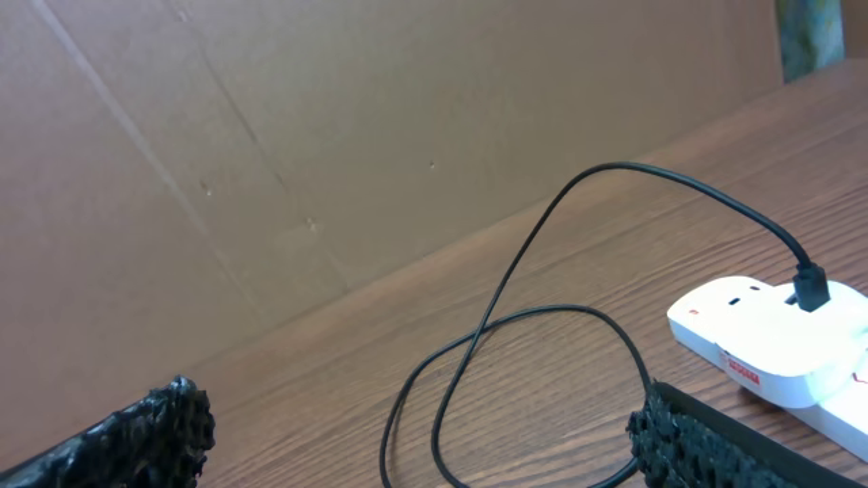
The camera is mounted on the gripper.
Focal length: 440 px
Query: What's the remaining forward stroke to the white adapter near <788, 350>? Roughly is fine.
Result: 4in
Query: Where is the black plug near <809, 279> left-right relative to the gripper fingers, and how far? Roughly is fine.
Result: right: 8in
Query: Which way is the white adapter near <788, 350>, left or right of the gripper jaws?
Result: right
